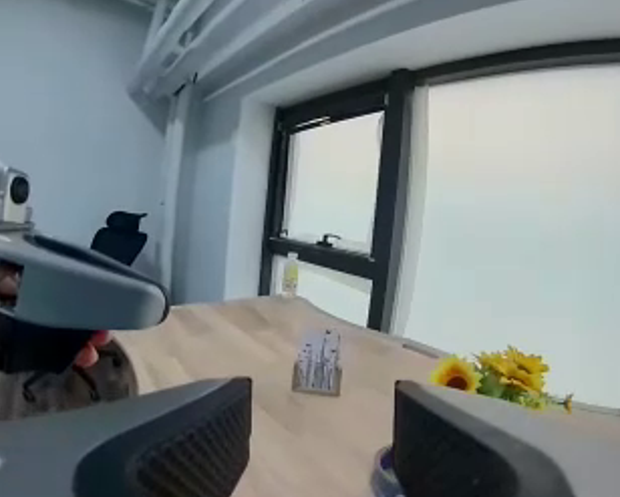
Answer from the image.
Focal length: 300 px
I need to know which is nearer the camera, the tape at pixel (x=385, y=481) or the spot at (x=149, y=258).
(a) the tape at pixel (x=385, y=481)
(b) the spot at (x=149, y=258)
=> a
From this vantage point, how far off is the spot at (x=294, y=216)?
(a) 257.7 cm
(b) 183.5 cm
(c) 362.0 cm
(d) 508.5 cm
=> b
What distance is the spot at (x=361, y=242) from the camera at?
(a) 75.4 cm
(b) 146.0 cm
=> b
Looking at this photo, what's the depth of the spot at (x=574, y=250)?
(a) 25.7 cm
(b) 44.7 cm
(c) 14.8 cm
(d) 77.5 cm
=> d
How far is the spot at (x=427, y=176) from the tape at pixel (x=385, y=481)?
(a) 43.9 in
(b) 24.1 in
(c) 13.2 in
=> a
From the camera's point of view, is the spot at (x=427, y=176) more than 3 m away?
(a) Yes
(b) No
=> b
